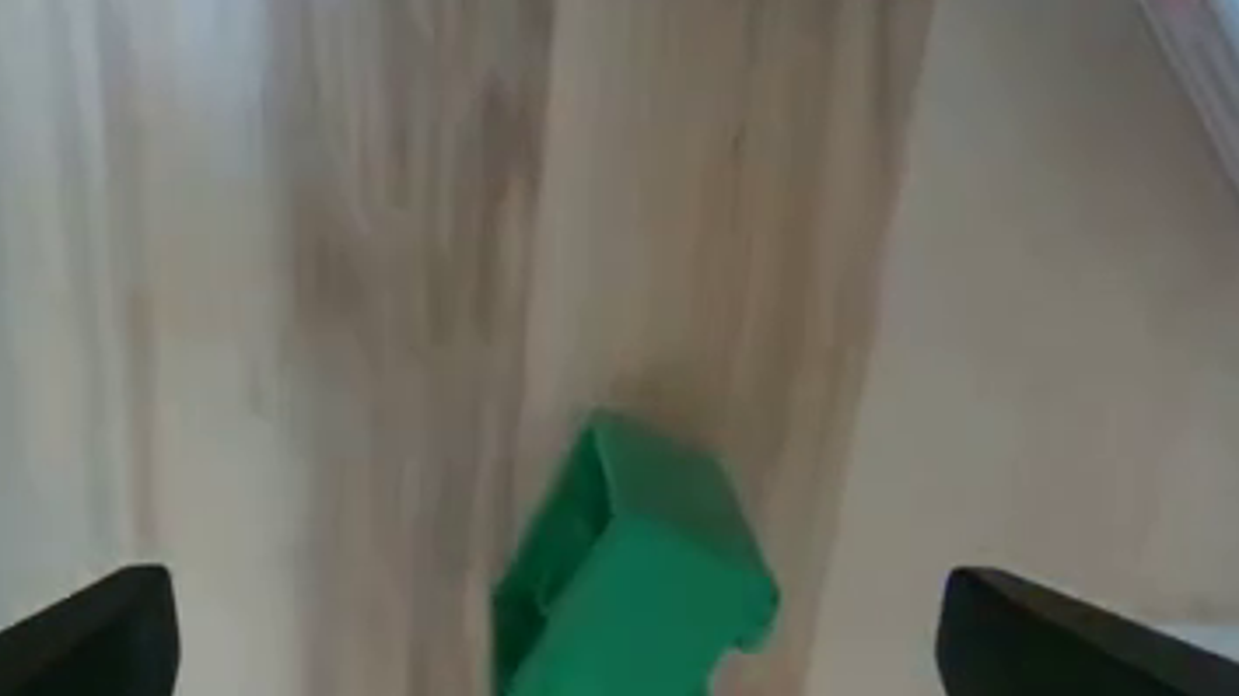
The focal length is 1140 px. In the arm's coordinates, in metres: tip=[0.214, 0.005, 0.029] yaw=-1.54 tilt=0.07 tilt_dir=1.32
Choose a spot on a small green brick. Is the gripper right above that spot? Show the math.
Small green brick: at (638, 592)
Going straight down, the gripper lands at: (572, 564)
Error right in the picture ≈ 0.007 m
Error up in the picture ≈ -0.003 m
Picture right, in the arm's axes = (cos(yaw), sin(yaw)) = (cos(-1.54), sin(-1.54)) = (0.031, -1.000)
Picture up, in the arm's axes = (-sin(yaw), cos(yaw)) = (1.000, 0.031)
Move = error right × picture right + error up × picture up = 0.007 × (0.031, -1.000) + (-0.003) × (1.000, 0.031) = (-0.003, -0.007) m
New position = tip + move = (0.214, 0.005) + (-0.003, -0.007) = (0.211, -0.002) m
Length of the move = √((-0.003)² + (-0.007)²) = 0.008 m
Lined up (within 0.02 m)? 0.008 < 0.02, so yes
